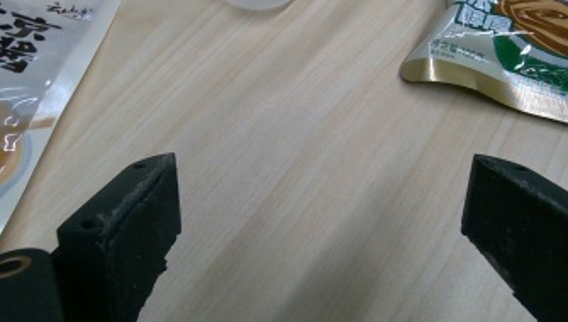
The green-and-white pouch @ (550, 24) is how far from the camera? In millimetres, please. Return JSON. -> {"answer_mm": 161}
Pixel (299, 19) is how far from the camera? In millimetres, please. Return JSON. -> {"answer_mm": 176}
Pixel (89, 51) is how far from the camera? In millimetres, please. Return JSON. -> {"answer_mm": 160}
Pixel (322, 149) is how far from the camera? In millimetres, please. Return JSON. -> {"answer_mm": 147}
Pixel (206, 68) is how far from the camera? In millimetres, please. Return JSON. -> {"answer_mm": 162}
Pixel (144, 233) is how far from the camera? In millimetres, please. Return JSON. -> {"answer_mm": 78}
